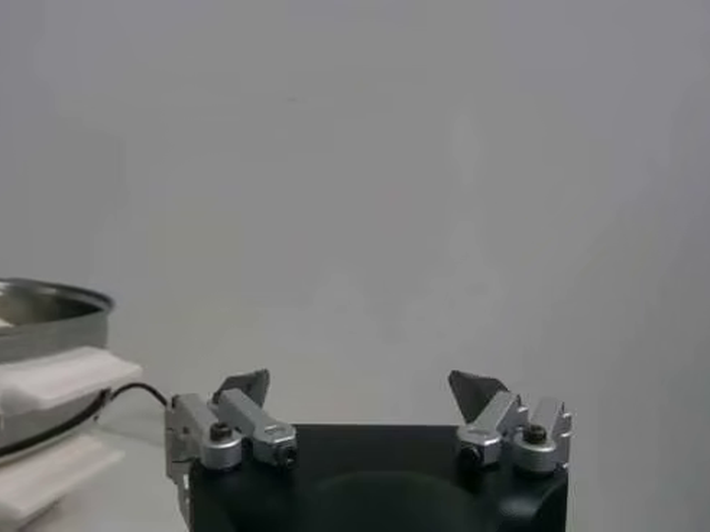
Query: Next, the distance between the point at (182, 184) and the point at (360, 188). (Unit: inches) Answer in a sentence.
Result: That's roughly 9.4 inches.
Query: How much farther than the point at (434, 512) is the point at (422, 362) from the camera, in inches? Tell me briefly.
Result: Something like 16.6 inches.
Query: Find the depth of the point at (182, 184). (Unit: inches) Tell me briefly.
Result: Around 24.2 inches.
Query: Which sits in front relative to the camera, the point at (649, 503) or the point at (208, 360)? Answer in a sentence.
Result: That's the point at (649, 503).
